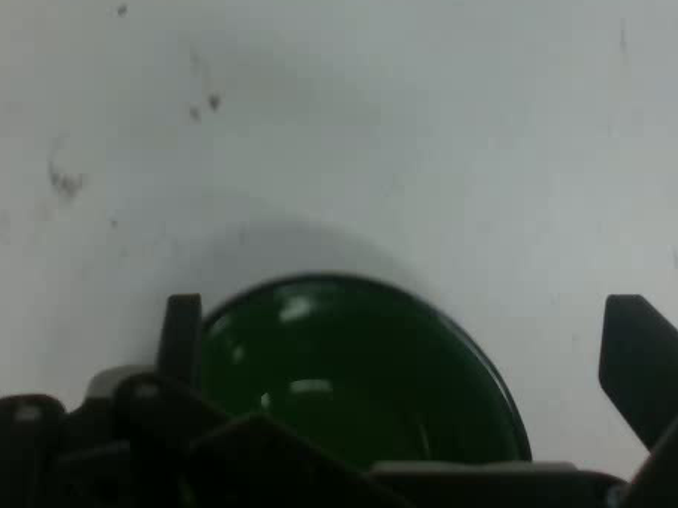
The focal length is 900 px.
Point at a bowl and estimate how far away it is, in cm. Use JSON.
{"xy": [354, 365], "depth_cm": 38.7}
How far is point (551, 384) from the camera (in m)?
0.400
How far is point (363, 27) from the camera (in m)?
0.452
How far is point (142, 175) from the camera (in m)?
0.429
